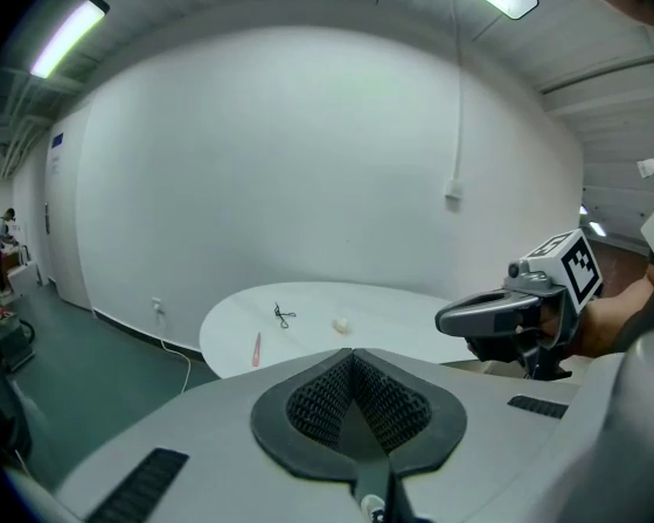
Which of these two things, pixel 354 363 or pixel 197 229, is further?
pixel 197 229

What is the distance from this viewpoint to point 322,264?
89.4 centimetres

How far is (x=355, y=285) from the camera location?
89.0cm

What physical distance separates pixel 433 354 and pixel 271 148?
105.4 cm

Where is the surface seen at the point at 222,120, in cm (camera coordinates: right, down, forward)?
(-55.3, -71.4, 71.1)

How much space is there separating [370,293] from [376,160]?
64.6cm

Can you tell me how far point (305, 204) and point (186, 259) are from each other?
0.770 metres

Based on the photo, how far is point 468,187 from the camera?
30.06 inches

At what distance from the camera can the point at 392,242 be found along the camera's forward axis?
2.816 feet

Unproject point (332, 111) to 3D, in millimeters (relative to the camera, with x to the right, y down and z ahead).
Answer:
(7, -719, 700)

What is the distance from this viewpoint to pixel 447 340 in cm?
49.2

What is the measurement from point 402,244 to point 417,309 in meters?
0.347

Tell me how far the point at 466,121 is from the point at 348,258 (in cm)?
105.4

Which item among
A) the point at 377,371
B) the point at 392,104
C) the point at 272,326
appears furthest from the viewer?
the point at 392,104

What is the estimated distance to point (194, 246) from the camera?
2.917ft

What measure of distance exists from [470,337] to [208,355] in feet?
1.675

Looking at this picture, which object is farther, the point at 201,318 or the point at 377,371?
the point at 201,318

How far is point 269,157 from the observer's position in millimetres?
766

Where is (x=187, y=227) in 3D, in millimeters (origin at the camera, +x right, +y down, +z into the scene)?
(-780, -191, 860)

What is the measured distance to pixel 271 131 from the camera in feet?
2.399

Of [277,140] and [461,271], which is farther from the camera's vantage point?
[461,271]

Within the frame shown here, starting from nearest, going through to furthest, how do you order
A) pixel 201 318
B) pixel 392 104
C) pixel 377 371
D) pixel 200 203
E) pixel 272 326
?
pixel 377 371
pixel 272 326
pixel 392 104
pixel 200 203
pixel 201 318

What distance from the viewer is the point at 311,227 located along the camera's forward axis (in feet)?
2.783
